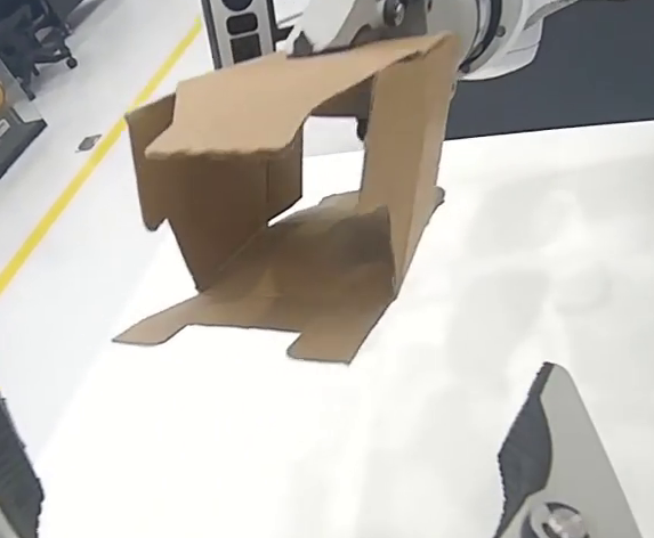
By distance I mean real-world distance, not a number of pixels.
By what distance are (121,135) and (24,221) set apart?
2.006ft

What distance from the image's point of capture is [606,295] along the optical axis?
456 mm

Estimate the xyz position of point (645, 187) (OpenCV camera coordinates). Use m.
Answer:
(0.276, -0.070, 0.520)

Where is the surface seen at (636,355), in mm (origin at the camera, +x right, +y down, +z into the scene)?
(222, 63, 414)

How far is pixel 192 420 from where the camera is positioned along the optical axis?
0.487 meters

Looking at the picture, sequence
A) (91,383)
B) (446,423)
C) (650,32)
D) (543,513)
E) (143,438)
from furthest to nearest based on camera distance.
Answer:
(650,32), (91,383), (143,438), (446,423), (543,513)

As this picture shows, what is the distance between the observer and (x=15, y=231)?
2243 millimetres

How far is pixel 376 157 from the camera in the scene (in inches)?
6.96

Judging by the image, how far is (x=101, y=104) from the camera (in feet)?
9.399

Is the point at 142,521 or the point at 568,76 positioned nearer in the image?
the point at 142,521

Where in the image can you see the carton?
[301,188]

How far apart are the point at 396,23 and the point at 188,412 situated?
1.260 feet

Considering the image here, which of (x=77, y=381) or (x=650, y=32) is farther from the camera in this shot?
(x=77, y=381)

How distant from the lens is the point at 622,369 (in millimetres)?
410

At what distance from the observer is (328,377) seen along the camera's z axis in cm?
48.0

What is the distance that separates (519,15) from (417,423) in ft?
0.915

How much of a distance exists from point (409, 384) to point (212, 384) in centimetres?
18.6

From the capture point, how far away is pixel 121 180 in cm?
224.2
